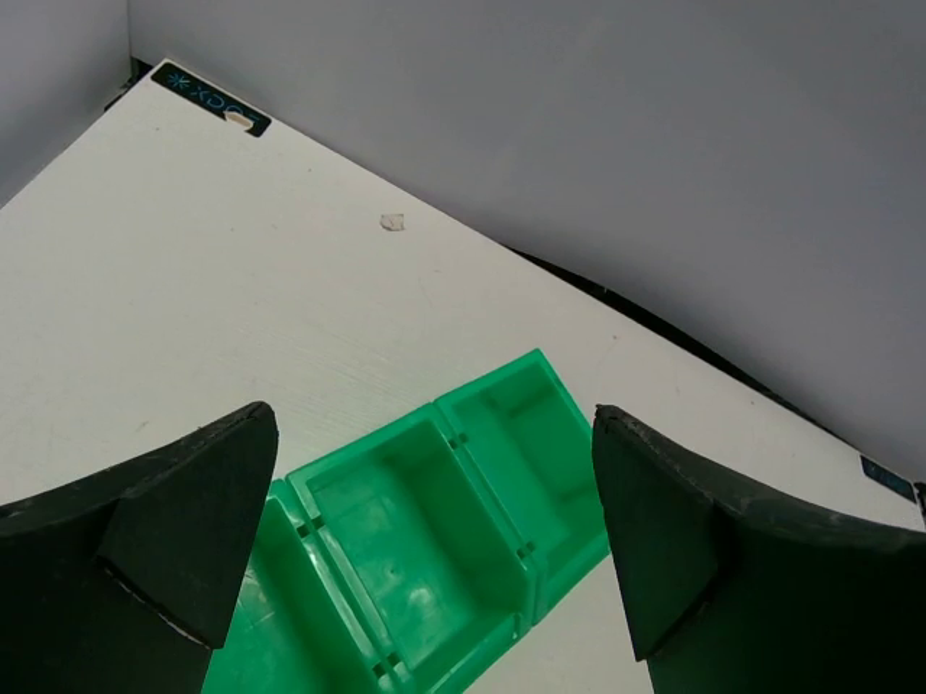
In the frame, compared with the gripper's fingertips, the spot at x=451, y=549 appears lower.
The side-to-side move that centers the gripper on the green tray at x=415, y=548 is 2.3 centimeters to the left.
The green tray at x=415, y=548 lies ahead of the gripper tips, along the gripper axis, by 7.7 centimeters.
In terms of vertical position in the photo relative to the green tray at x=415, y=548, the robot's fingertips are further up.
